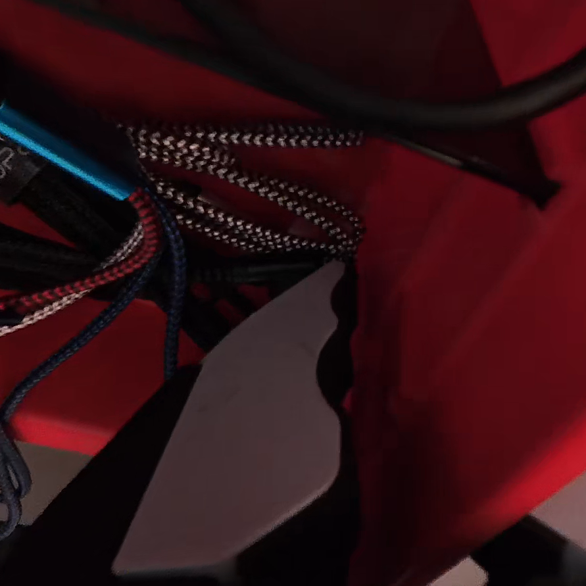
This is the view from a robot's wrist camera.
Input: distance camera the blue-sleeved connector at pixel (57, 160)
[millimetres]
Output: 116 millimetres.
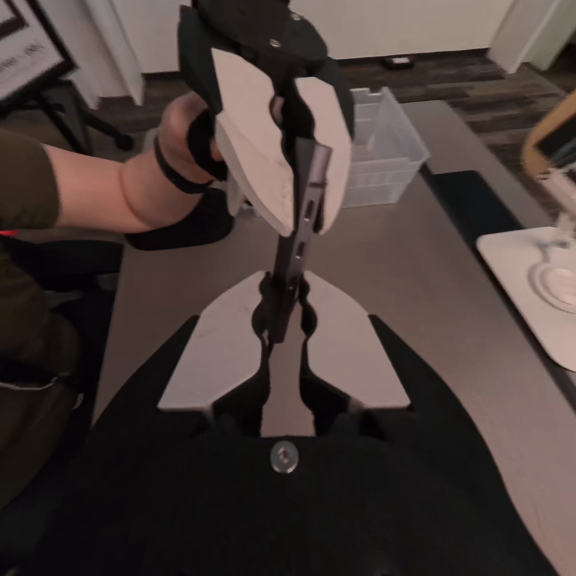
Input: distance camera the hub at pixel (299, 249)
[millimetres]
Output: 113 millimetres.
